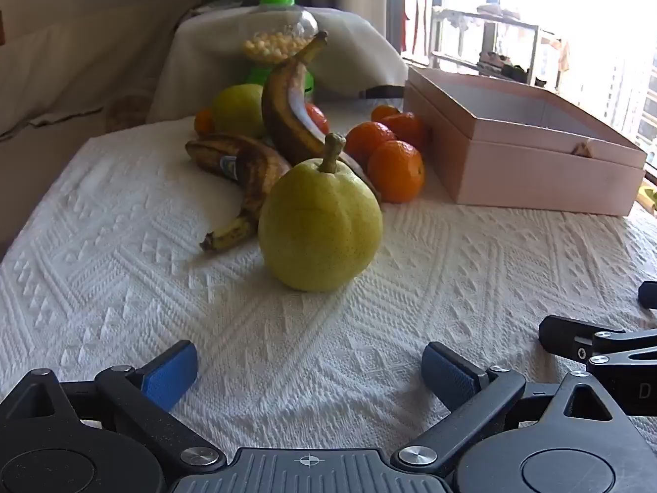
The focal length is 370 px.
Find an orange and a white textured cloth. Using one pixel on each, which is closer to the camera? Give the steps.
Orange: at (396, 170), depth ≈ 23.7 cm
White textured cloth: at (107, 277), depth ≈ 19.5 cm
Comparison: 19.5 < 23.7
Answer: white textured cloth
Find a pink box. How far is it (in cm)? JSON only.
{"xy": [505, 138], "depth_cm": 21.9}
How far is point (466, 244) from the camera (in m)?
0.22
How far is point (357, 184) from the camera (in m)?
0.16
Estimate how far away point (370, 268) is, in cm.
20.2
